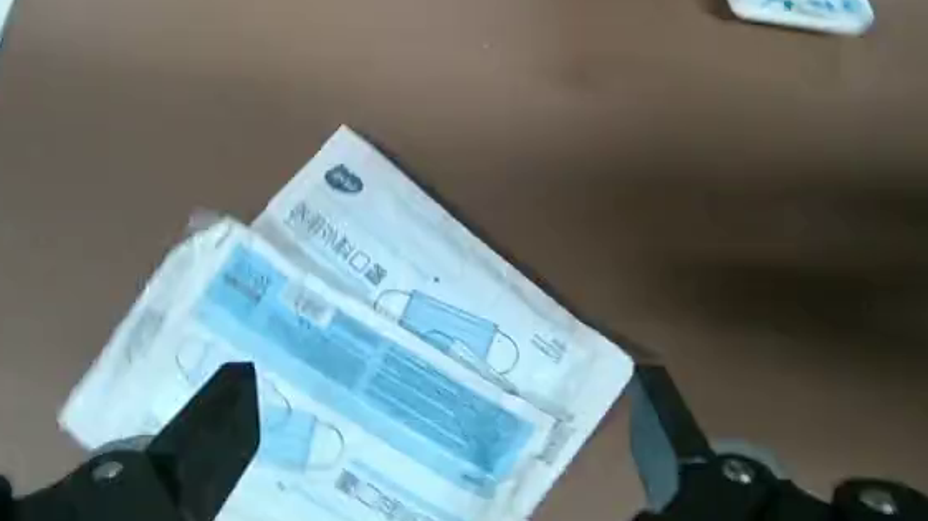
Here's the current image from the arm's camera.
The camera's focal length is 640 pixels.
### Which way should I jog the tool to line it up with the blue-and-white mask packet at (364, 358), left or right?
left

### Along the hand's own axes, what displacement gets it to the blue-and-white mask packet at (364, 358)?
6.3 cm to the left, then 8.6 cm down, then 20.3 cm forward

